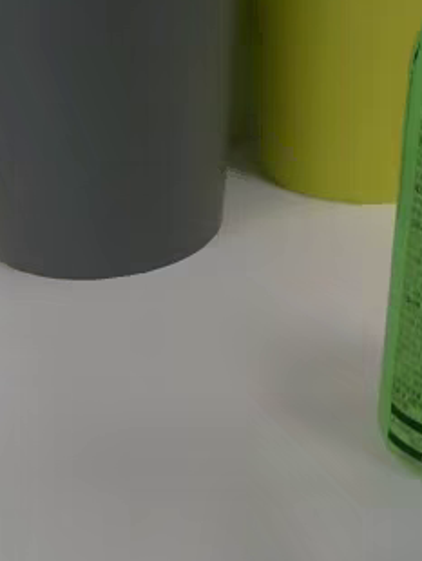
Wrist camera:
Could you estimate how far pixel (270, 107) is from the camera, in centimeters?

The depth is 49.6 cm.

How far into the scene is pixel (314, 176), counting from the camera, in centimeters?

Around 49.5 cm.

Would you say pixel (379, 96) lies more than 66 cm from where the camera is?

Nope

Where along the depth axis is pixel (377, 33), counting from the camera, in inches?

About 16.7 in from the camera.

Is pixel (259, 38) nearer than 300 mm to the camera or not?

Nope

